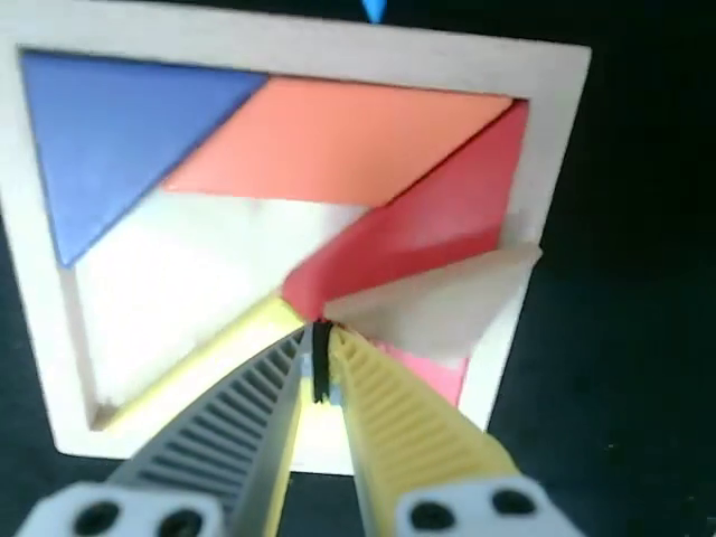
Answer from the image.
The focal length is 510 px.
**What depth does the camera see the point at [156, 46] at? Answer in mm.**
100 mm, roughly.

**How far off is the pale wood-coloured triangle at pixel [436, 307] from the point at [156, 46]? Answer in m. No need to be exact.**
0.08 m or so.

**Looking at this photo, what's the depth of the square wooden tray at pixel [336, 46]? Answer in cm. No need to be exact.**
About 10 cm.

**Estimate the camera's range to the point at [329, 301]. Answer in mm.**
Estimated at 125 mm.

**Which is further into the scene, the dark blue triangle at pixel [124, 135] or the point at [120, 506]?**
The dark blue triangle at pixel [124, 135] sits farther back.

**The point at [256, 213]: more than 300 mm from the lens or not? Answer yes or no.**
No.

